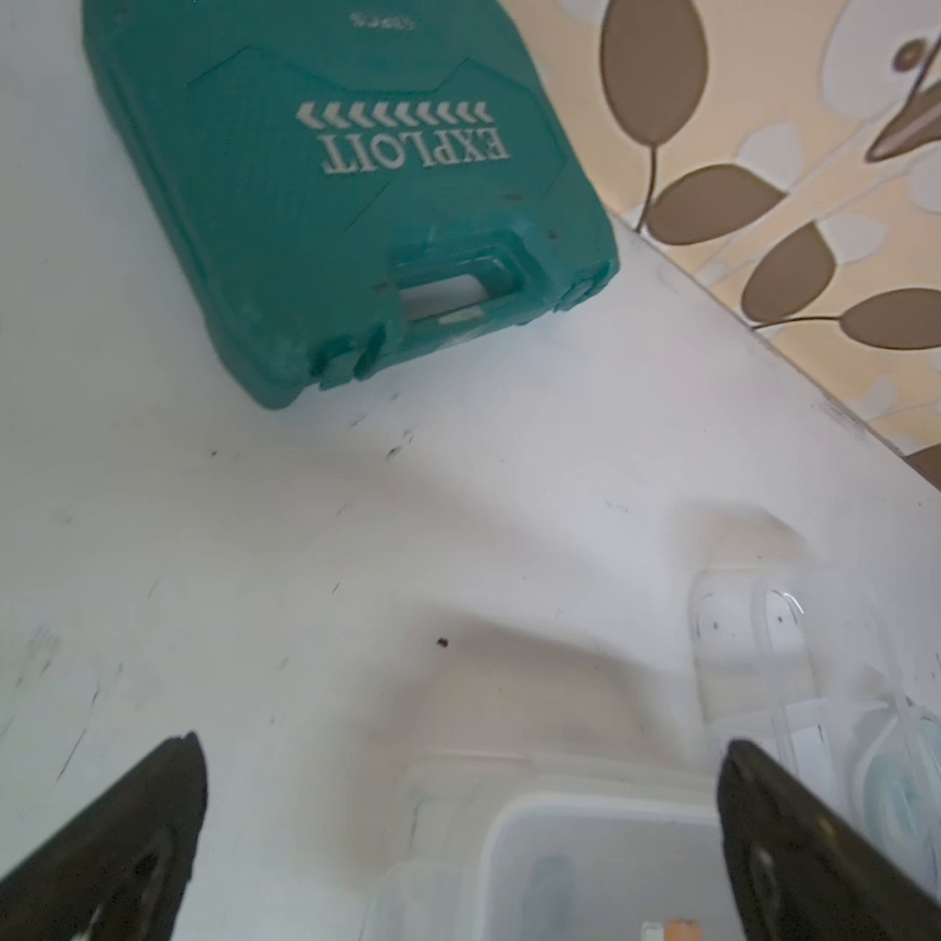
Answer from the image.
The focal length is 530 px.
How much reach is still needed along the approach axis to get level with the divided lunch box at (755, 652)? Answer in meters. Roughly is fine.
=> 0.21 m more.
How far forward along the gripper's pointing direction does the green case at (345, 187) sit relative to the gripper's fingertips? Answer in meters. Roughly is fine.
=> About 0.20 m along the axis.
What translation, sideways and vertical only, points the jaws at the green case at (345, 187)? Answer in meters. Roughly is fine.
=> Shift it 0.05 m left and 0.09 m up.
